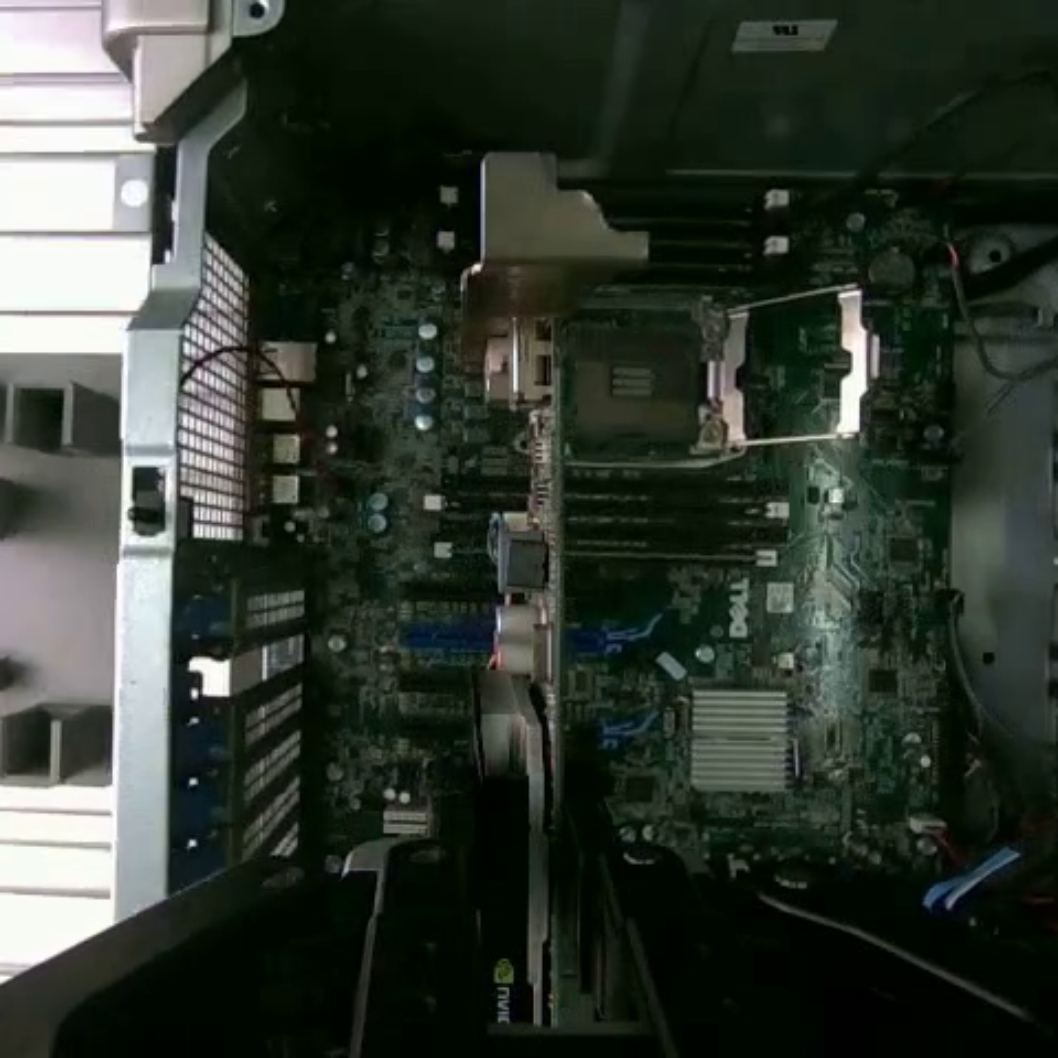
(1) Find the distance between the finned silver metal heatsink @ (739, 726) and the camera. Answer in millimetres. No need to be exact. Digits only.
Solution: 381
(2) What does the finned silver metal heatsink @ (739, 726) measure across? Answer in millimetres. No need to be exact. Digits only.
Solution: 42
